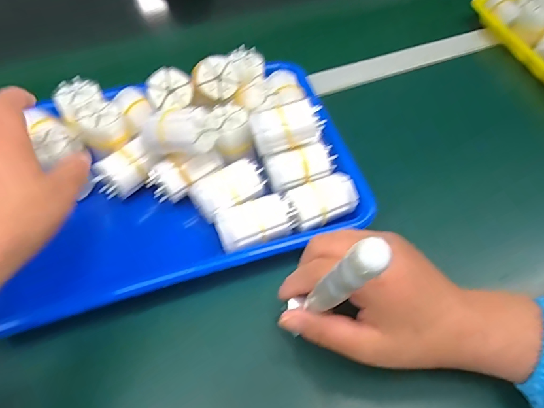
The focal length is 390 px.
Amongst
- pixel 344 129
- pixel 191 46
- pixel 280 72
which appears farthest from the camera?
pixel 191 46

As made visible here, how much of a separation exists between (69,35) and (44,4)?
115mm

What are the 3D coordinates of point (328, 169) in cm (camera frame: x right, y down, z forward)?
(5.5, -3.3, 37.1)

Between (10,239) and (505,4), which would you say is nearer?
(10,239)

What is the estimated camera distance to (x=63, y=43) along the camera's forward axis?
4.969ft

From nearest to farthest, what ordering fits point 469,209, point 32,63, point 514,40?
1. point 514,40
2. point 469,209
3. point 32,63

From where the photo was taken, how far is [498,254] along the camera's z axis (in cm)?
118.2

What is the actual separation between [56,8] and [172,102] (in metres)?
1.395

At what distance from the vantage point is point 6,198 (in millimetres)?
245

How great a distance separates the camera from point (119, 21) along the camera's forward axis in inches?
63.78

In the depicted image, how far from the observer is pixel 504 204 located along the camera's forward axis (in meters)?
1.074

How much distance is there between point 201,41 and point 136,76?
348mm

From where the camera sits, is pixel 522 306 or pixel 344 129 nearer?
pixel 522 306

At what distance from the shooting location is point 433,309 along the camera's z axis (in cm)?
23.8

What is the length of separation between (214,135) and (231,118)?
30 millimetres

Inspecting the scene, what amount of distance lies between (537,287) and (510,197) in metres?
0.353

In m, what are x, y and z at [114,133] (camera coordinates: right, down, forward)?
(-0.144, -0.066, 0.390)

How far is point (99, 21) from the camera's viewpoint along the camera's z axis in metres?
1.581

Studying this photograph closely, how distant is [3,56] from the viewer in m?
1.380

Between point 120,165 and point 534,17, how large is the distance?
0.530m

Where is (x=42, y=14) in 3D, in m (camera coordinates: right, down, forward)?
(-0.761, -0.643, 1.446)

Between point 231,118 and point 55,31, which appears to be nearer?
point 231,118

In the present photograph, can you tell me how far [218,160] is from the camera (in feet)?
1.236
